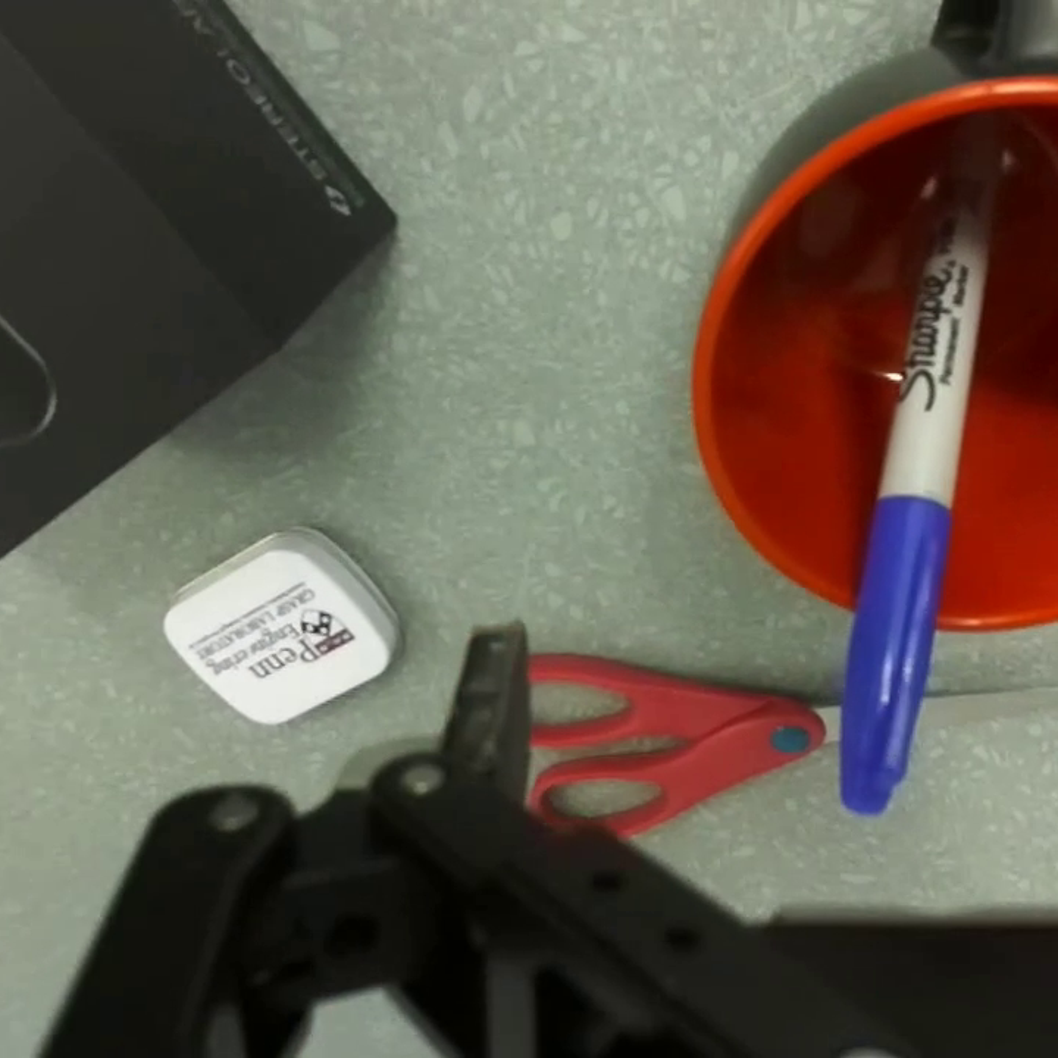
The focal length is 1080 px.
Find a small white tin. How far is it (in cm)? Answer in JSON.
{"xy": [284, 631], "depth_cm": 30.3}
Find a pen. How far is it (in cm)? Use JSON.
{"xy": [902, 634], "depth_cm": 17.0}
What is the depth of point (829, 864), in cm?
34.7
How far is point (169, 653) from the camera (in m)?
0.34
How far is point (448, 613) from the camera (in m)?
0.31
